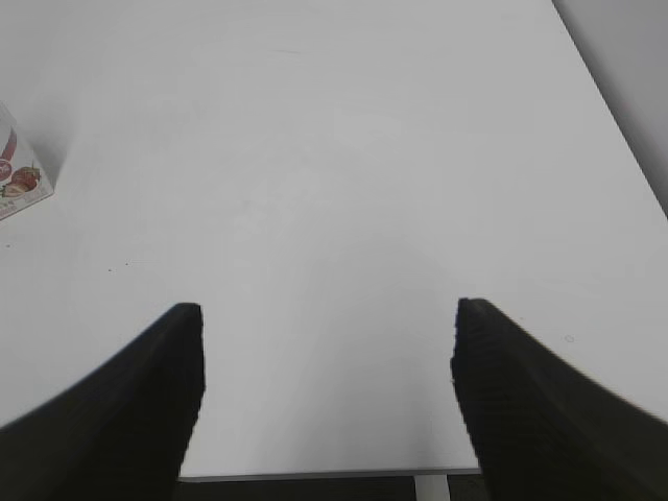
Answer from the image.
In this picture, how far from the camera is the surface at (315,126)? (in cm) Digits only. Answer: 50.4
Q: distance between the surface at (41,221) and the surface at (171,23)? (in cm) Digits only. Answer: 29.8
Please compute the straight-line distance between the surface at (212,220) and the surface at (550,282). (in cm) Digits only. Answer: 27.7
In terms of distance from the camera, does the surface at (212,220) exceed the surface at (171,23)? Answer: no
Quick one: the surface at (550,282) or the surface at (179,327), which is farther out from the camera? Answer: surface at (550,282)
